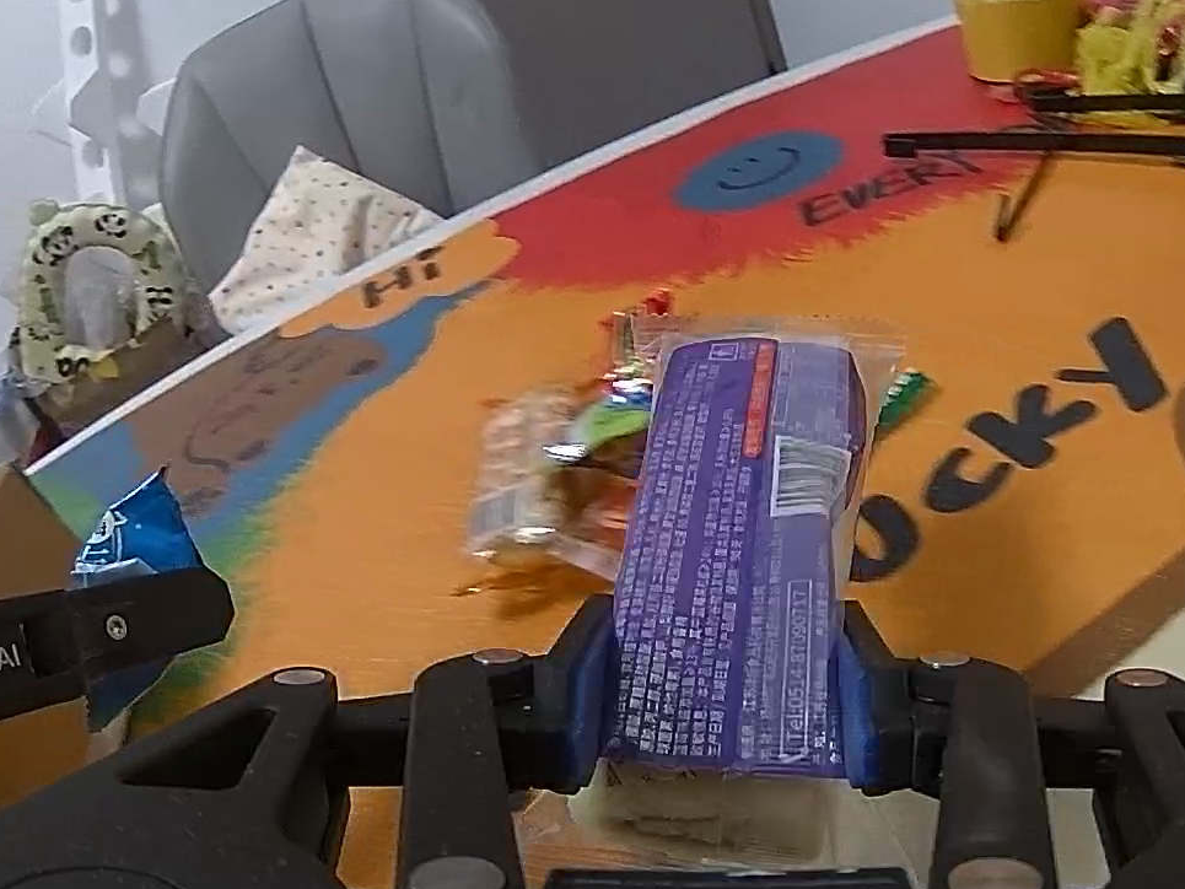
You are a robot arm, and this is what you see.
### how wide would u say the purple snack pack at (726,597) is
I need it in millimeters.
About 33 mm.

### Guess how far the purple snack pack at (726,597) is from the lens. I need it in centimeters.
About 13.2 cm.

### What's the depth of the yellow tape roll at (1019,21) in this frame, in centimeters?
About 46.6 cm.

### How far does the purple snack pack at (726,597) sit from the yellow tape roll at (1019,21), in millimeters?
About 442 mm.

